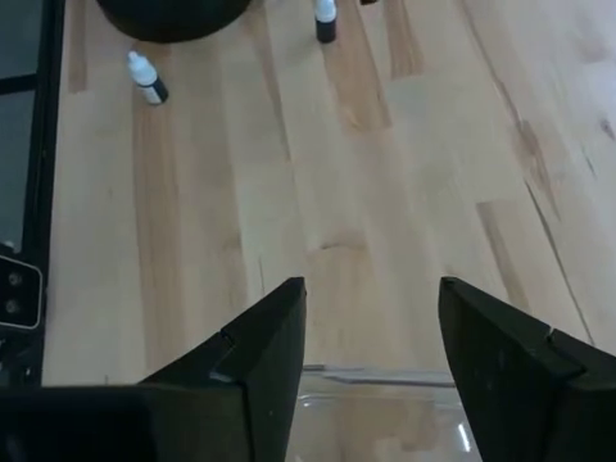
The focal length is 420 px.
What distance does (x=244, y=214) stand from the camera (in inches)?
12.50

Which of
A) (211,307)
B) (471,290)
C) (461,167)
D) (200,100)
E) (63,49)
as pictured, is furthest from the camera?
(63,49)

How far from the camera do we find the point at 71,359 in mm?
288

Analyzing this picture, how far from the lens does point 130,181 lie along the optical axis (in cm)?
33.5

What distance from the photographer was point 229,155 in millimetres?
337

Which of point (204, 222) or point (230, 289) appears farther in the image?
point (204, 222)

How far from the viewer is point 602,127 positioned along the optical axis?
32.0 centimetres

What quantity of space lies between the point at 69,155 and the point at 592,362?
1.243 ft

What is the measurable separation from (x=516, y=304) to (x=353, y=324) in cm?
11.3

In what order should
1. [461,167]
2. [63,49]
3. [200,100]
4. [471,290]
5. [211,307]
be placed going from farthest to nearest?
1. [63,49]
2. [200,100]
3. [461,167]
4. [211,307]
5. [471,290]

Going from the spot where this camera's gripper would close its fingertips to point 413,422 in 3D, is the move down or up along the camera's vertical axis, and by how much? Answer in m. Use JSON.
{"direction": "down", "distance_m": 0.102}

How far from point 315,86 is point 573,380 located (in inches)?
13.16

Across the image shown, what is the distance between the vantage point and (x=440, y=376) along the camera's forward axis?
264 mm

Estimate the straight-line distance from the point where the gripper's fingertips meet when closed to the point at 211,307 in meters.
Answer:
0.21

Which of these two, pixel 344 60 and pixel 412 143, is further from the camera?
pixel 344 60

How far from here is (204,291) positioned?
298mm

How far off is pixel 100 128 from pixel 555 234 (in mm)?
367

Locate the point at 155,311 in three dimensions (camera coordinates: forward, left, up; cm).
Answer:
(29.6, 10.4, -5.5)

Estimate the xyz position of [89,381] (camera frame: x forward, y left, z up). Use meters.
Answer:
(0.282, 0.141, -0.098)

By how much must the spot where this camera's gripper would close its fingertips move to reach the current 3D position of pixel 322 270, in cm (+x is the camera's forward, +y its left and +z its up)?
(18.9, 0.8, -1.0)

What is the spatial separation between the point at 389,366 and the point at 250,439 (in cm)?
22.4

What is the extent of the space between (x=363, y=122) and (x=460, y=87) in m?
0.09

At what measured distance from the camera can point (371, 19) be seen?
14.98 inches

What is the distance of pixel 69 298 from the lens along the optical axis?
304 millimetres

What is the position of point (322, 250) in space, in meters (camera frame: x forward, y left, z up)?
(0.302, -0.011, -0.014)

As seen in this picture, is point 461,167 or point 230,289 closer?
point 230,289

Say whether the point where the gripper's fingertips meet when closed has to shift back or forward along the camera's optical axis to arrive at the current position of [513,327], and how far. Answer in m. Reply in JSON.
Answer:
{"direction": "back", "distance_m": 0.033}
